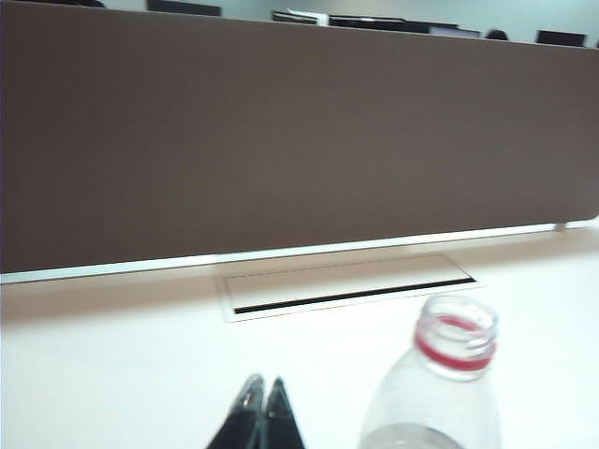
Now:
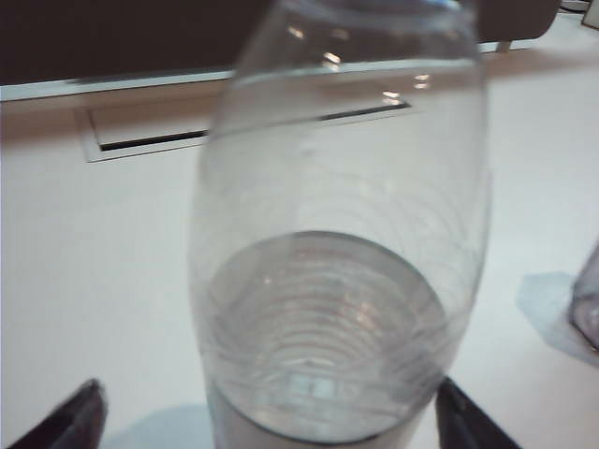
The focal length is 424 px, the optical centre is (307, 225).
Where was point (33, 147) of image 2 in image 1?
[189, 308]
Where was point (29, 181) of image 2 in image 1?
[188, 336]
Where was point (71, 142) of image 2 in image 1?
[215, 305]
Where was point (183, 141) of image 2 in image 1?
[294, 308]
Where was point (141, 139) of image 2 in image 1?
[263, 305]
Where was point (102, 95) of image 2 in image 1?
[233, 265]
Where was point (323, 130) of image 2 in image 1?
[401, 304]
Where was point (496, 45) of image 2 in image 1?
[554, 225]
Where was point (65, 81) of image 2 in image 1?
[206, 256]
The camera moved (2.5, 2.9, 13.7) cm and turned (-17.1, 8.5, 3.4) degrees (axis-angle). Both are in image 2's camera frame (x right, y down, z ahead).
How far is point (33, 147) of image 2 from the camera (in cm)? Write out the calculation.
Same point in image 1: (189, 308)
Lens distortion: small
Without the rotation = (189, 308) rotated by (17.1, -8.5, -3.4) degrees = (122, 190)
Disparity in x = 122 - 33 = 89 px
Pixels from centre = 122 - 307 = -185 px
Depth = (focal length · move right - pixels from centre · move ahead) / disparity = (424 · 2.5 - (-185) · 13.7) / 89 = (1060 - (-2534.5)) / 89 = 3594.5 / 89 = 40.4 cm
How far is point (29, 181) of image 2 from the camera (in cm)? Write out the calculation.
Same point in image 1: (188, 336)
Lens distortion: small
Without the rotation = (188, 336) rotated by (17.1, -8.5, -3.4) degrees = (125, 218)
Disparity in x = 125 - 29 = 96 px
Pixels from centre = 125 - 307 = -182 px
Depth = (focal length · move right - pixels from centre · move ahead) / disparity = (424 · 2.5 - (-182) · 13.7) / 96 = (1060 - (-2493.4)) / 96 = 3553.4 / 96 = 37.0 cm
